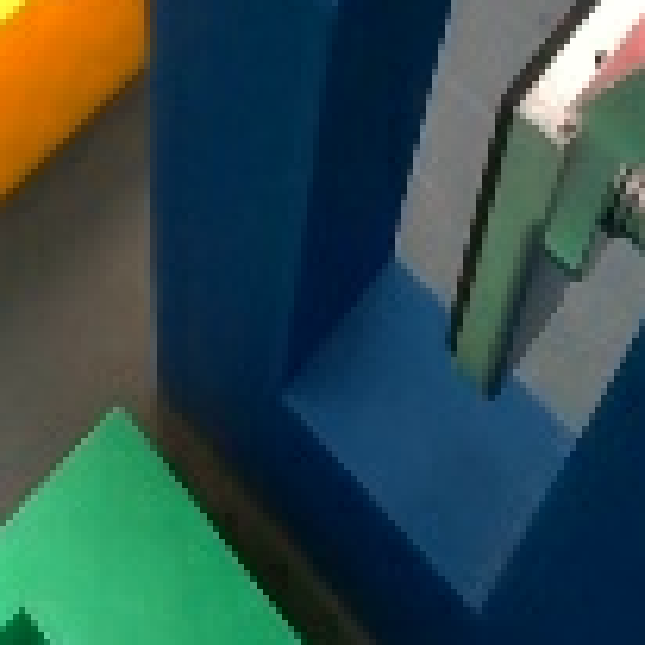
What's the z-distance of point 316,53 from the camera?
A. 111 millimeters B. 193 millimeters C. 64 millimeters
A
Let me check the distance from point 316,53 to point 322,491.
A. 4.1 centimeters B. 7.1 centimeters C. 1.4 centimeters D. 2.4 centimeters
B
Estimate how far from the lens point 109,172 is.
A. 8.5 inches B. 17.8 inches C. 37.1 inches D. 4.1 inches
A
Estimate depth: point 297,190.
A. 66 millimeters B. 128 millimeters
B
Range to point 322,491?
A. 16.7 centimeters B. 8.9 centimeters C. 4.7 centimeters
A
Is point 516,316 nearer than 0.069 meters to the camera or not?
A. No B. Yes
A
